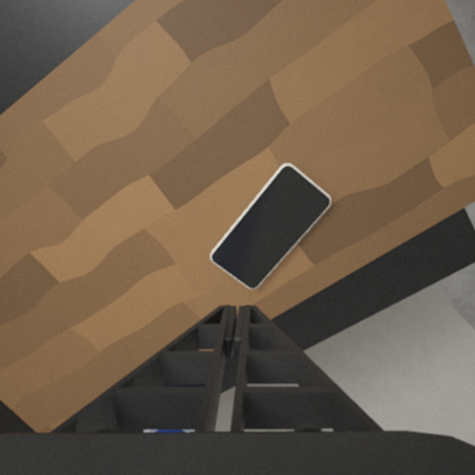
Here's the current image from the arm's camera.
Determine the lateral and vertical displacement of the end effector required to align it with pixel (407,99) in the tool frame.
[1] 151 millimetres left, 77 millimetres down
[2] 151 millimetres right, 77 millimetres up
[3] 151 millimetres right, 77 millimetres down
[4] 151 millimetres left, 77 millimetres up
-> 2
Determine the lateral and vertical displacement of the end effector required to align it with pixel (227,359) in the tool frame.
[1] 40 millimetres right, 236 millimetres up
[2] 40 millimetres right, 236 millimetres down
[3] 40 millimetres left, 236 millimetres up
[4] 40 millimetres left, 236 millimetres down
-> 4
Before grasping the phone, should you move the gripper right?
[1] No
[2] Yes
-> 2
